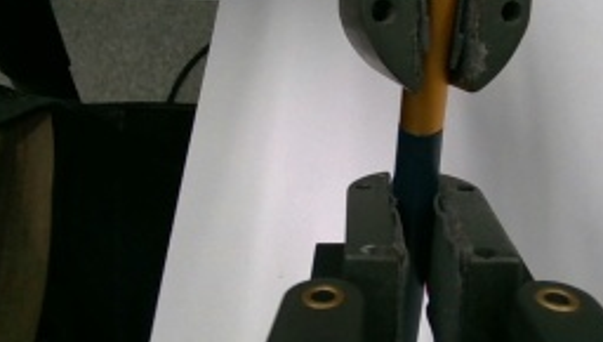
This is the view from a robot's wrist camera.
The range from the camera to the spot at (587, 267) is 7.4 in.
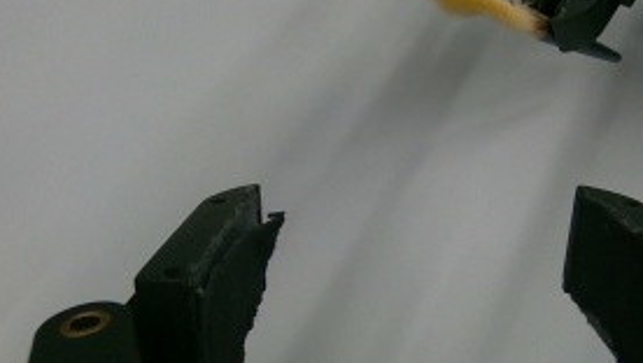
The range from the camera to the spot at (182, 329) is 2.8 in.
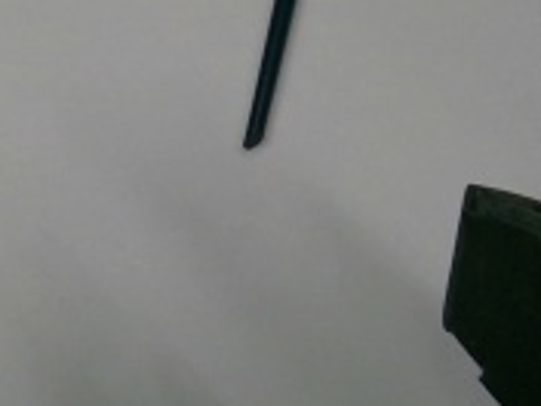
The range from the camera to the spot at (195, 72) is 8.1 in.
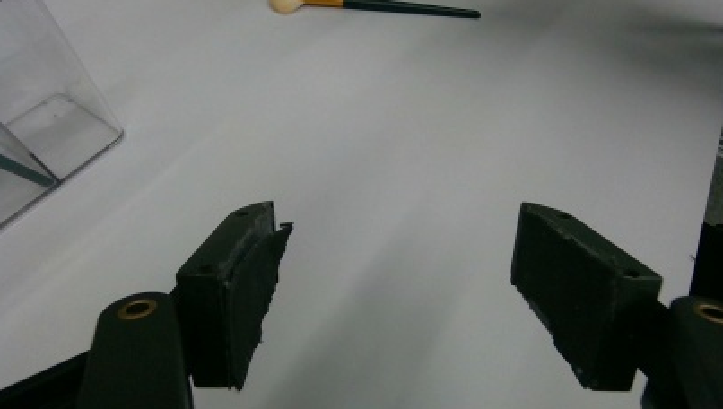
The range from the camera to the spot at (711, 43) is 12.6 in.
